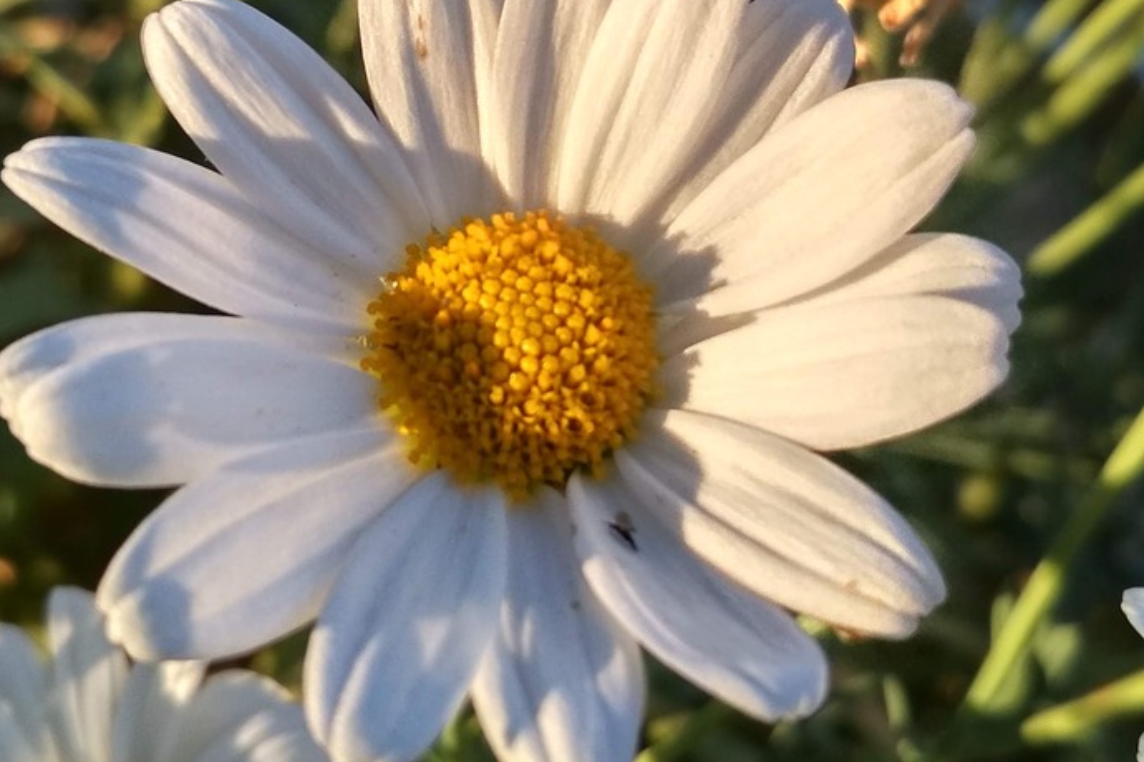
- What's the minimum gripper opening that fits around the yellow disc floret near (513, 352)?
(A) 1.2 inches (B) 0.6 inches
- B
